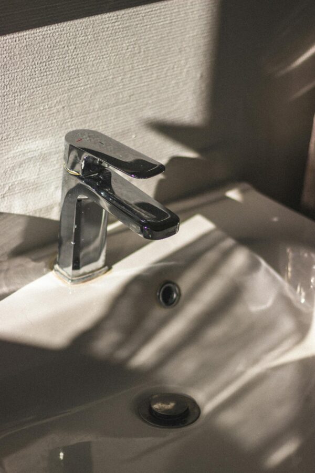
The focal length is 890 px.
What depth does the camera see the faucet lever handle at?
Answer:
Estimated at 799 millimeters.
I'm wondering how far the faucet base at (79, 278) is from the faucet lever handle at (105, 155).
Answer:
About 152 millimeters.
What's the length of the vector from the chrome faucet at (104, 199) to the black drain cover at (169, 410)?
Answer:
Looks like 215 millimeters.
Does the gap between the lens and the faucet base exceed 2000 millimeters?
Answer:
no
